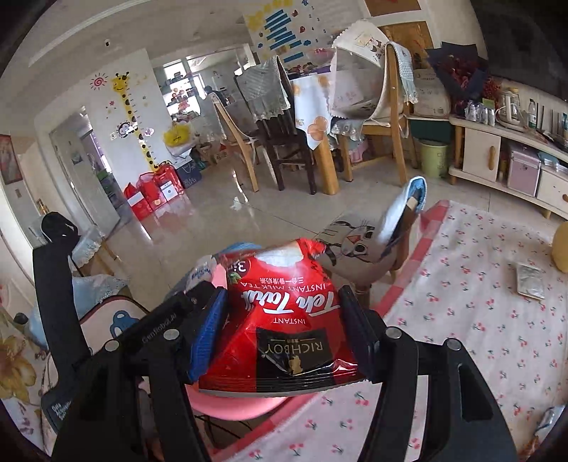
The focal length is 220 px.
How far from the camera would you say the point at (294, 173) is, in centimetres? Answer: 189.3 centimetres
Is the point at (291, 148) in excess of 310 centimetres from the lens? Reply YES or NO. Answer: NO
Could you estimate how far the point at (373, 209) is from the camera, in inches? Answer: 46.2 inches
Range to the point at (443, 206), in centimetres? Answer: 35.0 centimetres
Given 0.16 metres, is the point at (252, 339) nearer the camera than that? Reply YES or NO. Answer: YES
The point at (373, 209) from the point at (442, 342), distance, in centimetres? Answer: 108.1 centimetres
